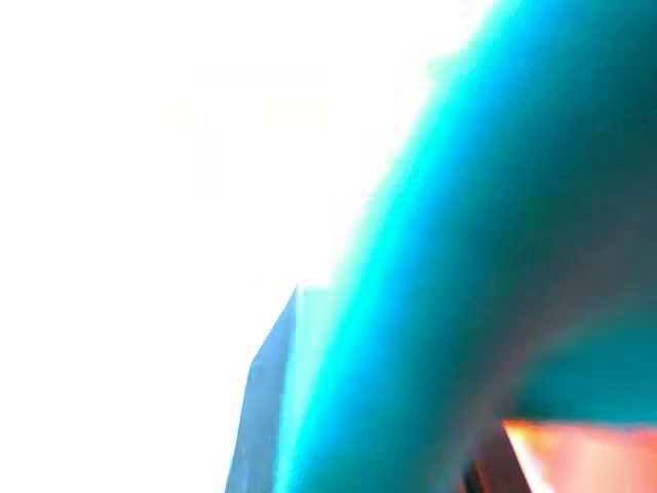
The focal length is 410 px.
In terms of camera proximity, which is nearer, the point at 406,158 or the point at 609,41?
the point at 609,41

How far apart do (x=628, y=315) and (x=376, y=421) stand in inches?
1.52

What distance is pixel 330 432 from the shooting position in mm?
55

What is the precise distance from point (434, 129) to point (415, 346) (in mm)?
29

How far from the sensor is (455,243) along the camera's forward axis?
0.051 metres

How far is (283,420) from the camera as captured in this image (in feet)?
0.199

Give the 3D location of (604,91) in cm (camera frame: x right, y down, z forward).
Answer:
(3.2, -1.8, 4.6)

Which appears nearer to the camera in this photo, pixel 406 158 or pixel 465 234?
pixel 465 234

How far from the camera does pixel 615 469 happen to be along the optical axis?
118 millimetres

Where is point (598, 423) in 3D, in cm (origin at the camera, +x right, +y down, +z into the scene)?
(4.2, 2.7, 6.1)

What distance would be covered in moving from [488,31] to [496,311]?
1.43 inches

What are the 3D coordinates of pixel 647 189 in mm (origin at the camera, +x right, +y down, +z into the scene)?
(40, -7, 49)

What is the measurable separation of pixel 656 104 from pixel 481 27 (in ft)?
0.111

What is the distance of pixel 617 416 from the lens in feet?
0.197

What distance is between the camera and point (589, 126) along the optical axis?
47 millimetres

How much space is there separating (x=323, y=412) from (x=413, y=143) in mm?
44

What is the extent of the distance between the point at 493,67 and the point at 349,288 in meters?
0.034

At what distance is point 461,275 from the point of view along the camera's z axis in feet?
0.170

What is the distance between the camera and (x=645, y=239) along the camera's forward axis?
0.171 ft

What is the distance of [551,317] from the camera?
56mm
